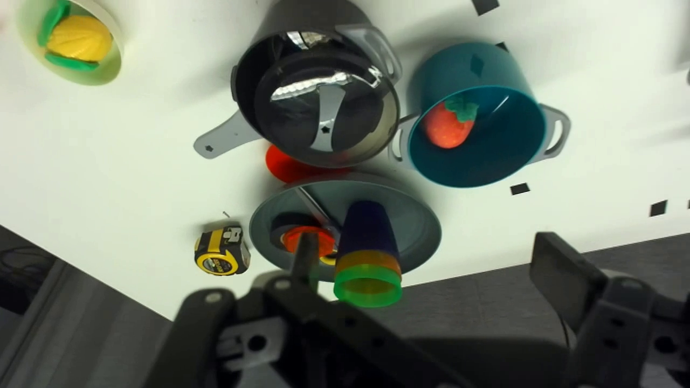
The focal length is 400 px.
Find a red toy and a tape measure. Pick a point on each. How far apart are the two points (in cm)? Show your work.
Red toy: pixel (446, 127), depth ≈ 36.2 cm
Tape measure: pixel (222, 250), depth ≈ 54.5 cm
Difference across the image ≈ 29.6 cm
Depth difference = 54.5 − 36.2 = 18.3 cm
Straight-line distance = √(difference across the image² + depth difference²) = √(29.6² + 18.3²) = 34.8 cm
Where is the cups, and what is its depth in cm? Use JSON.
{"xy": [368, 235], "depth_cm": 45.8}
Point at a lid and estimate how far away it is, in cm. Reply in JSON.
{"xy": [328, 110], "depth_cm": 30.0}
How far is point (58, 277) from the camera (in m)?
1.958
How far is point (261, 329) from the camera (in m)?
0.113
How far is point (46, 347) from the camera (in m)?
1.669
